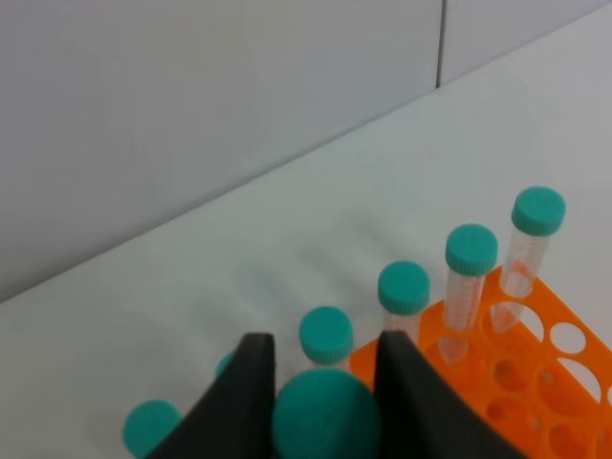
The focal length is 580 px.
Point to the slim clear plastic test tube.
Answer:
(325, 416)

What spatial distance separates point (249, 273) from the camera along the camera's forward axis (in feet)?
1.283

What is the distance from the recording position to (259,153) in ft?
1.422

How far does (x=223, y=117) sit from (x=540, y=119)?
9.79 inches

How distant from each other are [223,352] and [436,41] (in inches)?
11.28

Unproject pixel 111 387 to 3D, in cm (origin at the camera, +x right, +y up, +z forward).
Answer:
(-11.8, -9.1, 34.5)

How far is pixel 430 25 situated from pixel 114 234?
27.9 cm

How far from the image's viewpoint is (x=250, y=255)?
1.314 feet

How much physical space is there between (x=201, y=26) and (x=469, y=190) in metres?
0.215

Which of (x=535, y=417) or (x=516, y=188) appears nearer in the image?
(x=535, y=417)

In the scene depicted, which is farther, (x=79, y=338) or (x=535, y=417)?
(x=79, y=338)

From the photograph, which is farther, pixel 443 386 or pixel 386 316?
pixel 386 316

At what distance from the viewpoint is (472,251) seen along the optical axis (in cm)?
24.0

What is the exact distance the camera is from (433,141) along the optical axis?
1.491 ft

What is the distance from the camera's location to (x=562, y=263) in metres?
0.373

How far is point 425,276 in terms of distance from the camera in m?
0.235

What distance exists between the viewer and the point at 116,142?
36.0 cm

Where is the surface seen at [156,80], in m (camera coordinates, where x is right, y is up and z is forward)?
(-0.092, 0.090, 0.345)
